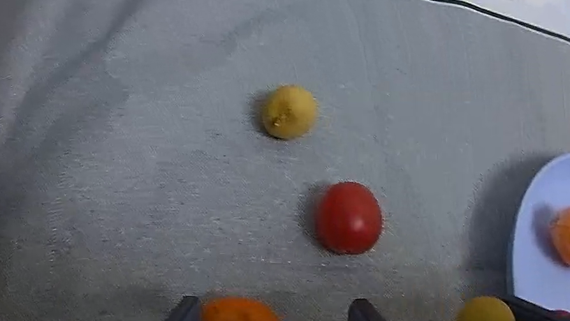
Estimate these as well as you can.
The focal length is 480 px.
To get to the red tomato at (349, 220), does the grey cloth at (2, 102) need to travel up or down in the frame?
down
Is the red tomato at (349, 220) thinner than 5.9 centimeters in width?
yes
The grey cloth at (2, 102): which way does the red tomato at (349, 220) have to move to get there, right or left?
left
